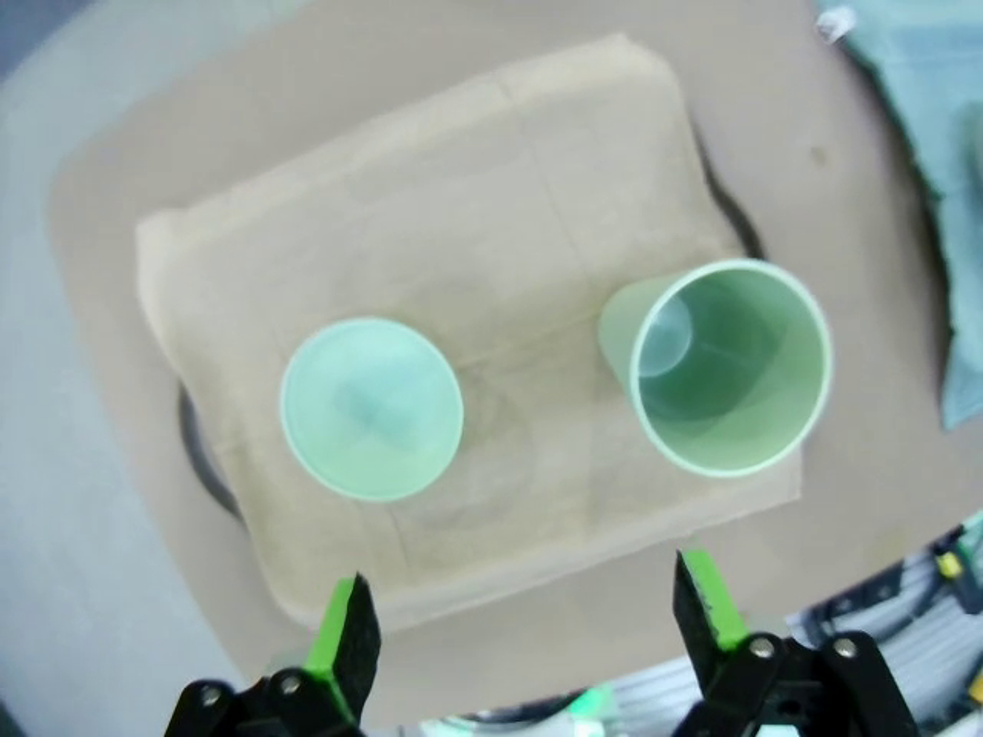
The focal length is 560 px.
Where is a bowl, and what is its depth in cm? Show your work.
Position in the image: (369, 407)
Edge pixels: (280, 409), (463, 409)
Apparent span = 463 - 280 = 183 px
Actual span ≈ 12.0 cm
Distance from the camera = focal length · actual span / apparent span = 560 · 12.0 / 183 = 36.7 cm
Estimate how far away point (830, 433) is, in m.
0.370
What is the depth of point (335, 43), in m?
0.339
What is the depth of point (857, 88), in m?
0.320
